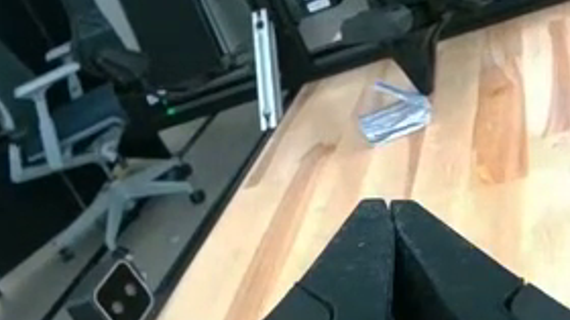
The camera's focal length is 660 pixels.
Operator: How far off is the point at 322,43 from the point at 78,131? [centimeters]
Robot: ~203.9 cm
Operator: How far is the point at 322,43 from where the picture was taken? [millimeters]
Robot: About 867 mm.
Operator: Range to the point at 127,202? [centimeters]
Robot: Estimated at 314.3 cm.
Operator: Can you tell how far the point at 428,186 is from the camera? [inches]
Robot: 19.2 in.
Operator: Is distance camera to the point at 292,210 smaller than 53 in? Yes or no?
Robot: Yes
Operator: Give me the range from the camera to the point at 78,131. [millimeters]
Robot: Looks like 2713 mm.
